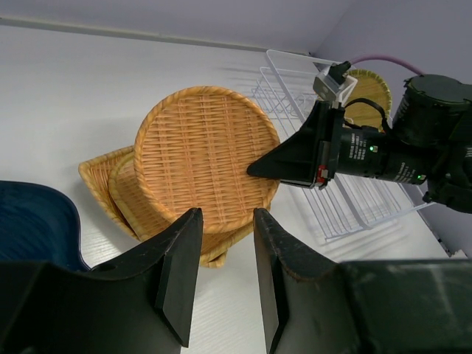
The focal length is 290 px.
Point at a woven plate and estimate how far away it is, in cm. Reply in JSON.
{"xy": [199, 140], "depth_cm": 34.7}
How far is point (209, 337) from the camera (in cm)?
36.7
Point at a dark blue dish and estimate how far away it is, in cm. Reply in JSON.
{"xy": [40, 221], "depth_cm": 33.5}
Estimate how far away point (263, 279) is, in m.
0.102
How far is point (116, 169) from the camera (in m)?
0.382
